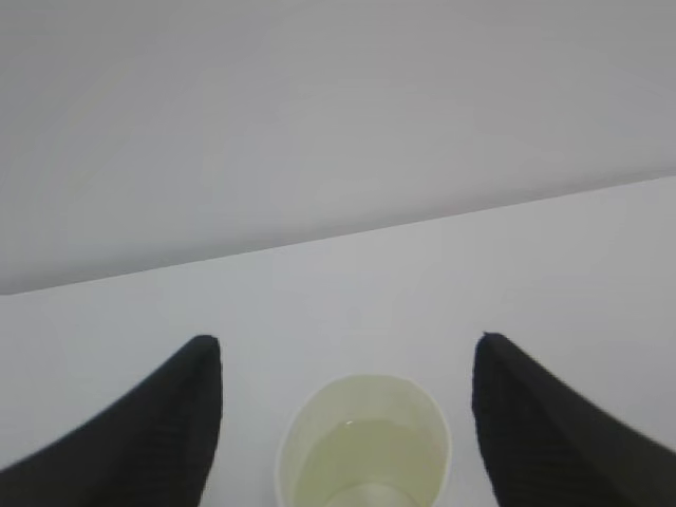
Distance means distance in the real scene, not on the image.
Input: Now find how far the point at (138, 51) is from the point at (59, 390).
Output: About 0.248 metres.
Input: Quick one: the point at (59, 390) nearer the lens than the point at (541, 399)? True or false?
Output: False.
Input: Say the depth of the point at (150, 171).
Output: About 0.446 metres.
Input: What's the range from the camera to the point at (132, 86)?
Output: About 0.404 metres.
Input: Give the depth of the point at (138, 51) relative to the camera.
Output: About 0.391 metres.
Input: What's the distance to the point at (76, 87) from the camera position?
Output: About 0.396 metres.
